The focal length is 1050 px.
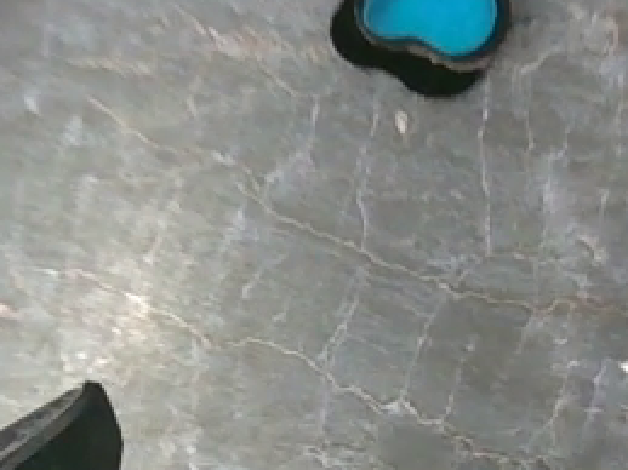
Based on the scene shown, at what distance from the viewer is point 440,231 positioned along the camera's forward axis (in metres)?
0.252

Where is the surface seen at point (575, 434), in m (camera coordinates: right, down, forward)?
(0.062, 0.047, 0.241)

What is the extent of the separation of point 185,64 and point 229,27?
0.014 metres

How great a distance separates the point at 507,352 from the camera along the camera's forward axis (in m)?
0.246

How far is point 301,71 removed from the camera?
261 mm

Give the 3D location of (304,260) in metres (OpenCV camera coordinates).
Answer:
(-0.002, 0.006, 0.256)

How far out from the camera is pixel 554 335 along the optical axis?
0.803ft

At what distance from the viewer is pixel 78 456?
0.443 ft

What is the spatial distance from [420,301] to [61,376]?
8.9 cm

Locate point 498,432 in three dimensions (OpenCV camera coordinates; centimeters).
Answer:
(4.4, 4.7, 24.4)

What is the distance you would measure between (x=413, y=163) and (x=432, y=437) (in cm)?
6.6

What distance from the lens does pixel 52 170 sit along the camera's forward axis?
26.8cm

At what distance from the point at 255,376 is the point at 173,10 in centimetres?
9.3

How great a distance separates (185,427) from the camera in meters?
0.255

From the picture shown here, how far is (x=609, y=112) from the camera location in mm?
249

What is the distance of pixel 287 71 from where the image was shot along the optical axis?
26.2 centimetres
